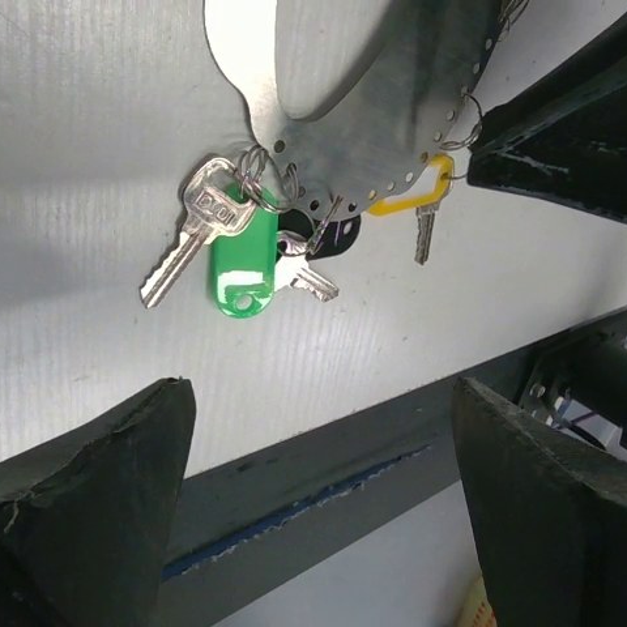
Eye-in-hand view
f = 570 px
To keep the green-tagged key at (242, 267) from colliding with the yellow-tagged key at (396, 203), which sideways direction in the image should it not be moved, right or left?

Right.

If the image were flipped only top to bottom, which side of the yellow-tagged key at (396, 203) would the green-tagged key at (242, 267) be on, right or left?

Left.

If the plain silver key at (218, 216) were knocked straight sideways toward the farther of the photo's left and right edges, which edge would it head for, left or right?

Right.

